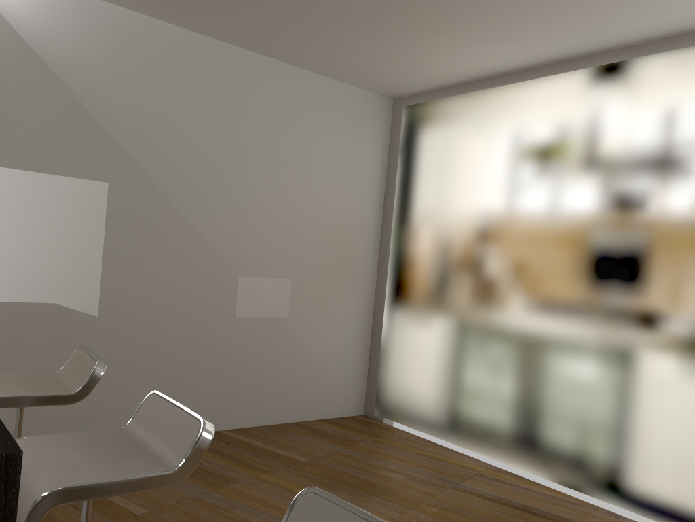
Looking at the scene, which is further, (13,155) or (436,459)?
(436,459)

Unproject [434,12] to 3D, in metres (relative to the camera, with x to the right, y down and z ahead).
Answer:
(0.50, -1.41, 3.42)

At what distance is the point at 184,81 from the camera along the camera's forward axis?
4.05 metres

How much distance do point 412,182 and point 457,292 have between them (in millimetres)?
1030

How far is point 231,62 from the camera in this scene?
4261 mm

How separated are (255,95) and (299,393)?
2.31 m

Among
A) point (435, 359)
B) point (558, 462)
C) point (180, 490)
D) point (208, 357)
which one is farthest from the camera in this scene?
point (435, 359)

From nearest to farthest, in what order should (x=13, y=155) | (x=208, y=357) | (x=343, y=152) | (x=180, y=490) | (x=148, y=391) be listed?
(x=180, y=490), (x=13, y=155), (x=148, y=391), (x=208, y=357), (x=343, y=152)

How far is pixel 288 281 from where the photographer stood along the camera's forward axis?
15.3 ft

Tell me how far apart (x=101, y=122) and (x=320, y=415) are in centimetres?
276

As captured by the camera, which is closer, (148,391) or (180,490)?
(180,490)

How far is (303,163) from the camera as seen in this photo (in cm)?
469

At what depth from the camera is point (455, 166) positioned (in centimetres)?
460

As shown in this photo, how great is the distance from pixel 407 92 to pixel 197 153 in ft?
6.15

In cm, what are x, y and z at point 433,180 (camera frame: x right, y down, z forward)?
(68, -64, 477)

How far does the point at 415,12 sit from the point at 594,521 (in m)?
3.02

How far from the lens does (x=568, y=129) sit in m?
3.88

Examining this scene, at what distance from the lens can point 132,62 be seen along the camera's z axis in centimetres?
383

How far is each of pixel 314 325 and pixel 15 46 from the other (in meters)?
2.77

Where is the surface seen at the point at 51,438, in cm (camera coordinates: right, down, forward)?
(-79, 48, 161)

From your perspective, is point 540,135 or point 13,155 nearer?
point 13,155

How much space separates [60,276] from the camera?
3631 millimetres

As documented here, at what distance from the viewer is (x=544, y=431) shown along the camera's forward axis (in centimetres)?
385
